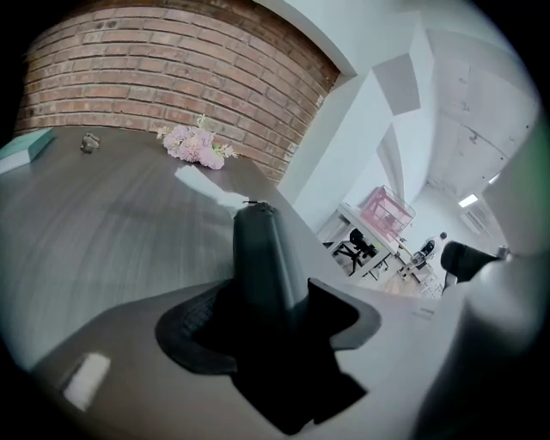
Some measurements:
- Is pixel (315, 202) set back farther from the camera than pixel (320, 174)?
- Yes.
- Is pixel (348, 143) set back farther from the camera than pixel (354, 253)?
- No.
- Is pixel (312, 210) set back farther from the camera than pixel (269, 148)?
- Yes.
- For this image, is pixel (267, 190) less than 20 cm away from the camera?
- No.
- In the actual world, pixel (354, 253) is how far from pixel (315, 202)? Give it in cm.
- Approximately 163.5 cm.
